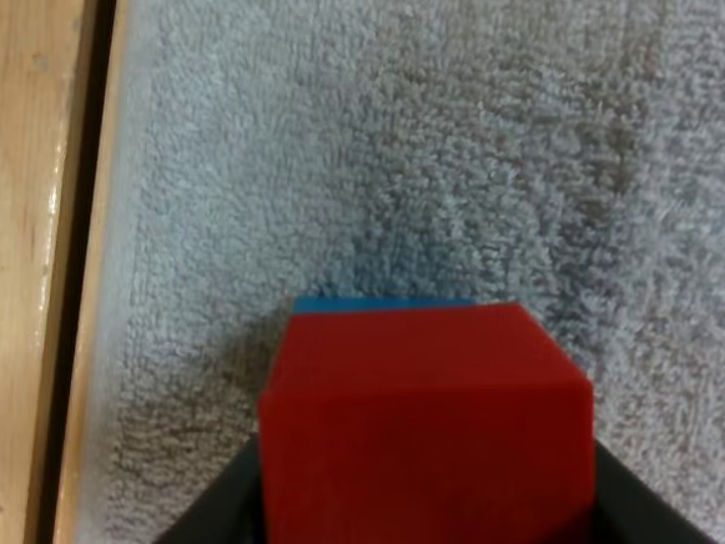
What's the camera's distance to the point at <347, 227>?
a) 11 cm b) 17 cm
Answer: b
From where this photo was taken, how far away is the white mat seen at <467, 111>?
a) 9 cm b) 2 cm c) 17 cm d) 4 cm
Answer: c
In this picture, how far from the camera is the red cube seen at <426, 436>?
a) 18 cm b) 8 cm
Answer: b
